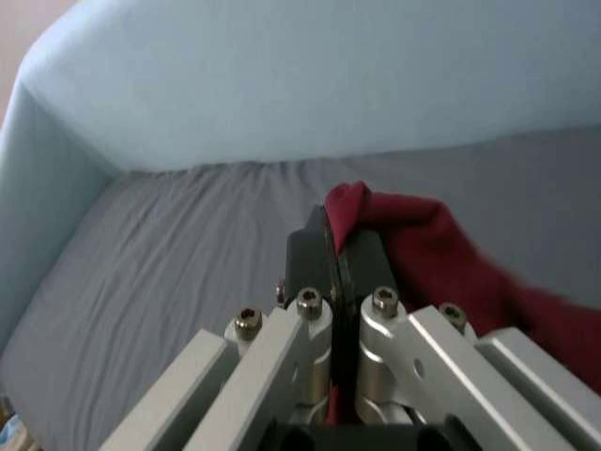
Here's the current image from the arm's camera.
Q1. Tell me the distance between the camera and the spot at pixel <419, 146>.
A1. approx. 508 millimeters

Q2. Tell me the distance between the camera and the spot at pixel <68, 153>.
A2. approx. 1036 millimeters

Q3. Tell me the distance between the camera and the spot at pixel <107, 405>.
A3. approx. 544 millimeters

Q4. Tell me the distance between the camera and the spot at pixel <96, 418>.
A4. approx. 540 millimeters

